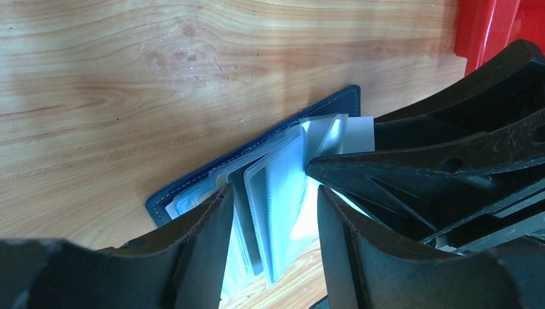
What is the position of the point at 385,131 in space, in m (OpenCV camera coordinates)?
(0.067, -0.016, 0.170)

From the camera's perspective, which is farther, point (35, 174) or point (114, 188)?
point (114, 188)

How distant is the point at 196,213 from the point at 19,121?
2.81 inches

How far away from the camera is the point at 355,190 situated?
0.545 feet

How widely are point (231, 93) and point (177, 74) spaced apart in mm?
29

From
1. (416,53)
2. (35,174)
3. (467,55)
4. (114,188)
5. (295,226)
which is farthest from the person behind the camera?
(467,55)

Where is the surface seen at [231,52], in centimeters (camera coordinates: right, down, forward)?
(-2.2, -5.1, 13.6)

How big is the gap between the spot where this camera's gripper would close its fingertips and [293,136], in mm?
34

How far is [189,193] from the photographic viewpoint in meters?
0.150

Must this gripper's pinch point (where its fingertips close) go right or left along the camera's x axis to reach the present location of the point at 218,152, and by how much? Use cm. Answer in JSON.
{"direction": "left", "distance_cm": 3.1}

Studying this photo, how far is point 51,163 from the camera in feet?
0.358

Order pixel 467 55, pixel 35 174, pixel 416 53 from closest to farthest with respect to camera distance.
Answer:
pixel 35 174 < pixel 416 53 < pixel 467 55

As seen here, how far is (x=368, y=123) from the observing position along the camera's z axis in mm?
166

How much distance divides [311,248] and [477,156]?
0.172 metres

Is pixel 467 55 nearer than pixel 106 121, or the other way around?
pixel 106 121

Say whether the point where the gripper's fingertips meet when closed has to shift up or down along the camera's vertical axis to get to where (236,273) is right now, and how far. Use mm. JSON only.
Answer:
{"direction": "down", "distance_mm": 55}

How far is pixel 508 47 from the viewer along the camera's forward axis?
0.451 ft

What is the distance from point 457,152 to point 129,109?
14.6 centimetres

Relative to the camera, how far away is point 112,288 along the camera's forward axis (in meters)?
0.043

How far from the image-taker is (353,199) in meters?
0.168

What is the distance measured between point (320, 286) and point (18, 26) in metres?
0.306

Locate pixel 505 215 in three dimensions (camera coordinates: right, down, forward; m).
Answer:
(0.109, 0.028, 0.131)

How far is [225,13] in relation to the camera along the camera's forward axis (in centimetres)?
12.7

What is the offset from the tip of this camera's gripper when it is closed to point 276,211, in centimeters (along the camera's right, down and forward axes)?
(0.1, 1.3, 0.7)

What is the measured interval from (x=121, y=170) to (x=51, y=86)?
0.141ft

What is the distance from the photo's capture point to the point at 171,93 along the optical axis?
126 millimetres

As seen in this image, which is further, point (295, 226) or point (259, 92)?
point (295, 226)
